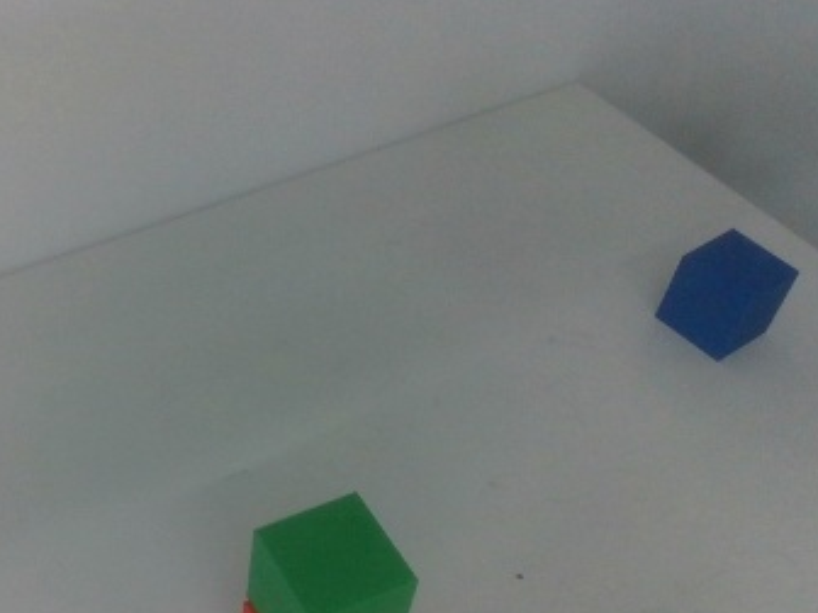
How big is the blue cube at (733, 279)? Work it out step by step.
Actual size ≈ 6.7 cm
Edge pixels: (693, 342), (755, 246)
Size in the image = sqrt((755 - 693)^2 + (342 - 246)^2) = 114 px
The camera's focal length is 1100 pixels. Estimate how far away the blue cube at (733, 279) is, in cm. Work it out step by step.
Depth = focal length * actual size / size in the image = 1100 * 6.7 / 114 = 64.6 cm
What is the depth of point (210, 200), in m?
0.781
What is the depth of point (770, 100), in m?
0.877
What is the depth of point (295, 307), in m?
0.728
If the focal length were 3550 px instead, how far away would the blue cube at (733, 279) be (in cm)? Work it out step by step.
Depth = focal length * actual size / size in the image = 3550 * 6.7 / 114 = 208.6 cm
